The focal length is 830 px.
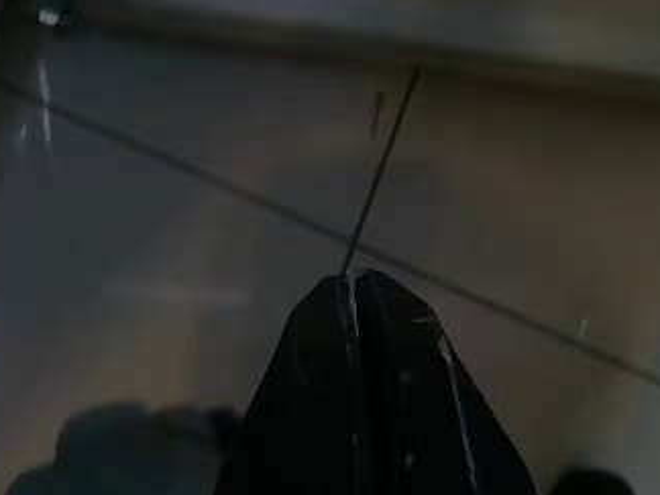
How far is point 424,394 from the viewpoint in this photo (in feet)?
0.257

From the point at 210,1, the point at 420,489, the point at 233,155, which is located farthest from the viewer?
the point at 233,155

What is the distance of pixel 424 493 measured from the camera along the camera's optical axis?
0.232 feet

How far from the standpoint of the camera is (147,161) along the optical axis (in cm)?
54.9

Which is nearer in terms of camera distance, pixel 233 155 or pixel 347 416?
pixel 347 416

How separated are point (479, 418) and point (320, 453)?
0.052 ft

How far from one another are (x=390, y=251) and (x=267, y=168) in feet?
0.341

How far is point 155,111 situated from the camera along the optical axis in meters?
0.554

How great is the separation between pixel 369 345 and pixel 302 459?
0.016 meters

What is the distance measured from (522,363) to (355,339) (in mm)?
534

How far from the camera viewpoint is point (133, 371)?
0.522 meters

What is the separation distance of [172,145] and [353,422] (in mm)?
498

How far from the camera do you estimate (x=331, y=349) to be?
3.34 inches

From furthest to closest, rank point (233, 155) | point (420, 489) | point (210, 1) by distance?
1. point (233, 155)
2. point (210, 1)
3. point (420, 489)

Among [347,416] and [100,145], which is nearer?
[347,416]

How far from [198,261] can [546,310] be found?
25.5cm

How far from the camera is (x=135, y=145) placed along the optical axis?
548 mm

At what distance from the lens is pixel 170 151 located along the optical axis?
0.554 meters

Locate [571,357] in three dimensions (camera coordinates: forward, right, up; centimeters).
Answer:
(60.9, 17.4, -7.9)

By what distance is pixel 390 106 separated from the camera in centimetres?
60.5

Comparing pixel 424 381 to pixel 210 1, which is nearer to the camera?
pixel 424 381

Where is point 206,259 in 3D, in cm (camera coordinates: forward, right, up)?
(55.1, -8.2, -0.8)

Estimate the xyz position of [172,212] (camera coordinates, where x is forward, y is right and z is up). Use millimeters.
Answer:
(550, -105, 23)
